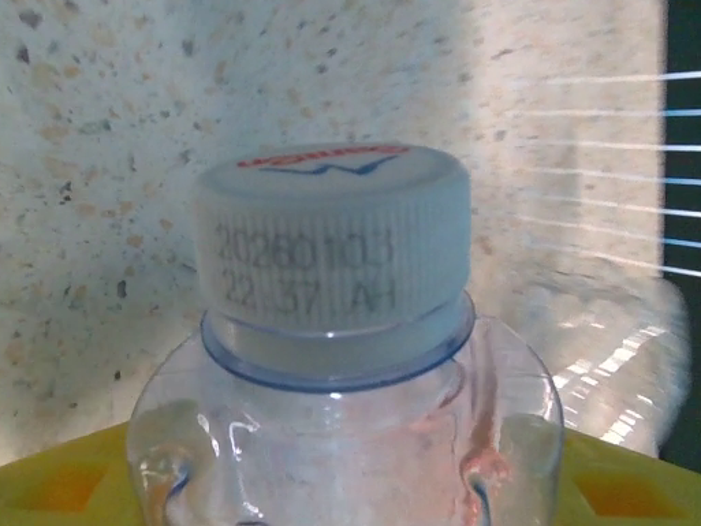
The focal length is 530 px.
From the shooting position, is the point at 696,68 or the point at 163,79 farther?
the point at 696,68

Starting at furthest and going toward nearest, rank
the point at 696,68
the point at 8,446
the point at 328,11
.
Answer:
1. the point at 696,68
2. the point at 328,11
3. the point at 8,446

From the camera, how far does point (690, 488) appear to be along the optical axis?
6.5 cm

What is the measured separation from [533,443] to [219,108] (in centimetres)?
8.3

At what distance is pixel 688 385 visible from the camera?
1.105 feet

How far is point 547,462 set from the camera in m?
0.071

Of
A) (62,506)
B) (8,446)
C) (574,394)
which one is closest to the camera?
(62,506)

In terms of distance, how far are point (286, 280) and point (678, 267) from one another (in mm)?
297

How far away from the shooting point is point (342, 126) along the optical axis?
0.421 feet

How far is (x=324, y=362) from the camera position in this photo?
77 millimetres

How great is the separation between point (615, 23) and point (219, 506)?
0.231 metres

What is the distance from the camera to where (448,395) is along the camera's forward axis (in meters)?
0.081

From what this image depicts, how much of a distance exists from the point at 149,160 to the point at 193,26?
0.027 metres

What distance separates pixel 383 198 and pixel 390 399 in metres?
0.029

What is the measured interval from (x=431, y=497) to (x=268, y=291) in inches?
1.46

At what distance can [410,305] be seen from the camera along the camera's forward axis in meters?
0.080

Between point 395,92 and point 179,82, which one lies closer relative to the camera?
point 179,82

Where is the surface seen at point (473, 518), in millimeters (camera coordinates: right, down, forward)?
(17, 35, 73)

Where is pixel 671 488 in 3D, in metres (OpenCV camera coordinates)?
(0.039, 0.027, 0.066)

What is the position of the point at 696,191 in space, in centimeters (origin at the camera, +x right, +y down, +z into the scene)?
(17.9, -3.7, 27.5)

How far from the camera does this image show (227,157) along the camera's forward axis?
0.358 feet

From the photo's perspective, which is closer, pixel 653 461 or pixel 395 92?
pixel 653 461

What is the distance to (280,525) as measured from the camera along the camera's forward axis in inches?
2.88
